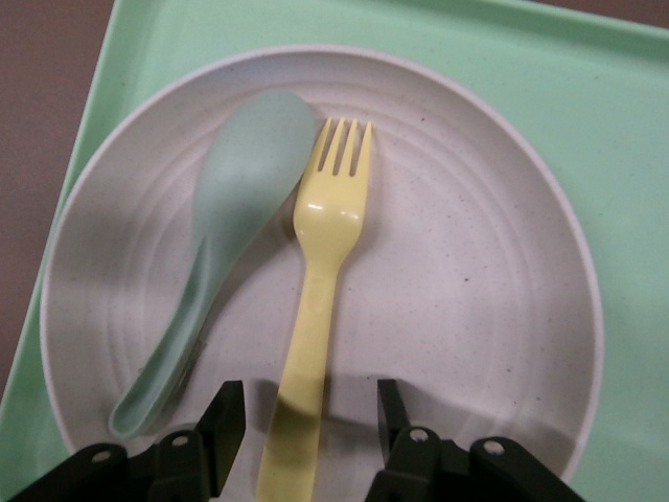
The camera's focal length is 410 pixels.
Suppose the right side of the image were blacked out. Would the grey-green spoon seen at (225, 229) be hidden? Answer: no
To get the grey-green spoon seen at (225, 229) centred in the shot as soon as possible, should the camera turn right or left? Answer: left
